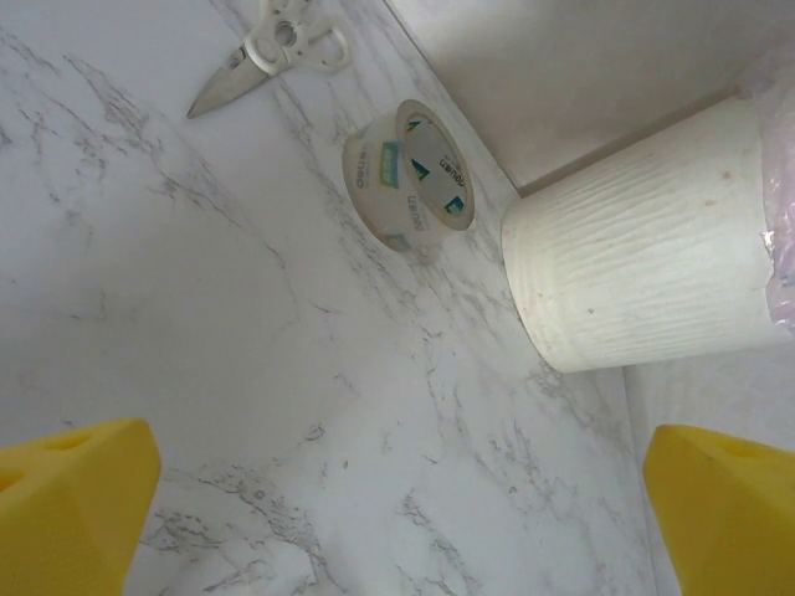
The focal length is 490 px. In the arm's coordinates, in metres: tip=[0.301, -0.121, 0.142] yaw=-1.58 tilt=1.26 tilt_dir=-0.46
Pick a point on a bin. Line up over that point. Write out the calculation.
Bin: pixel (647, 255)
Where the gripper would land: (91, 493)
Error right in the picture ≈ 0.348 m
Error up in the picture ≈ 0.230 m
Picture right, in the arm's axes = (cos(yaw), sin(yaw)) = (cos(-1.58), sin(-1.58)) = (-0.009, -1.000)
Picture up, in the arm's axes = (-sin(yaw), cos(yaw)) = (1.000, -0.009)
Move = error right * picture right + error up * picture up = 0.348 * (-0.009, -1.000) + 0.230 * (1.000, -0.009) = (0.227, -0.350) m
Target = tip + move = (0.301, -0.121) + (0.227, -0.350) = (0.528, -0.471) m
Length of the move = sqrt(0.227^2 + (-0.350)^2) = 0.417 m
Lined up before moving (within 0.02 m)? 0.417 >= 0.02, so no
